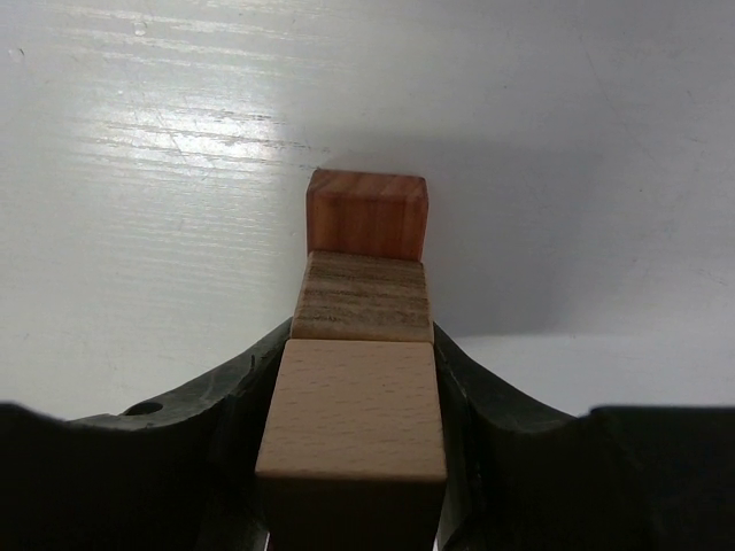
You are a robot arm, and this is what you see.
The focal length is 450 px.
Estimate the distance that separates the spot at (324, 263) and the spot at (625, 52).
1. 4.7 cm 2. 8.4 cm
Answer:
2
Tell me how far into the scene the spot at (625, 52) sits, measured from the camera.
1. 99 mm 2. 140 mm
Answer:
1
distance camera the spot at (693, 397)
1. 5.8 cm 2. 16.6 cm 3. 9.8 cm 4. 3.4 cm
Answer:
2
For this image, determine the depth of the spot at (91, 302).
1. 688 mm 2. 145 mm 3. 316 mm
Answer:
2
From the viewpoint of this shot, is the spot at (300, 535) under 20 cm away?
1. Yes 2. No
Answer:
1
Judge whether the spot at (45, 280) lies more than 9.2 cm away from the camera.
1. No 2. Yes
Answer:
2
